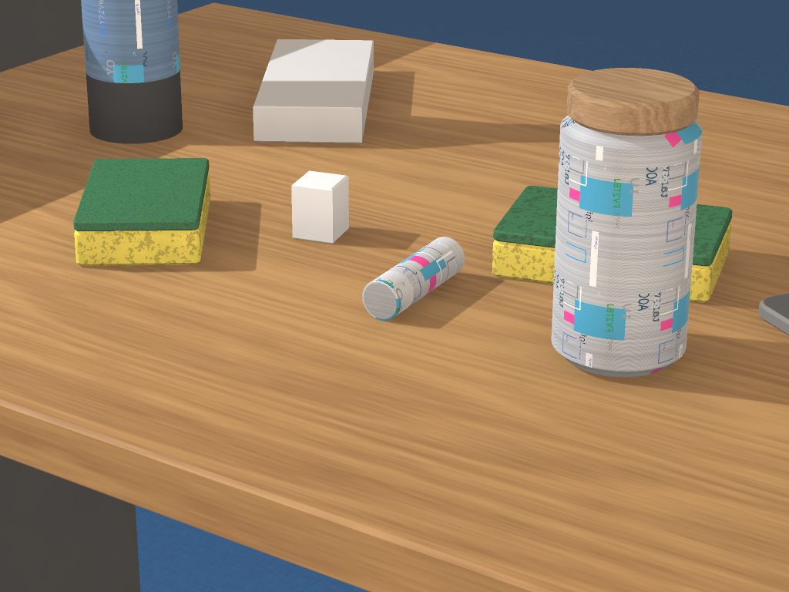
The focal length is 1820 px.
Query: Compare the depth of the block at pixel (x=320, y=206) and the jar at pixel (x=626, y=220); which is closer to the camera? Use a full sentence.
Result: For the block at pixel (x=320, y=206) versus the jar at pixel (x=626, y=220), closer to the camera is the jar.
Query: Compare the depth of the box at pixel (x=315, y=92) and the battery at pixel (x=413, y=278); which is closer to the camera? Use a full sentence.
Result: For the box at pixel (x=315, y=92) versus the battery at pixel (x=413, y=278), closer to the camera is the battery.
Query: Compare the depth of point (x=172, y=112) and point (x=199, y=533); which is closer to the camera? Use a full sentence.
Result: For point (x=172, y=112) versus point (x=199, y=533), closer to the camera is point (x=172, y=112).
Query: Compare the depth of point (x=554, y=161) and point (x=28, y=468); which is closer to the camera? Use a full sentence.
Result: For point (x=554, y=161) versus point (x=28, y=468), closer to the camera is point (x=554, y=161).
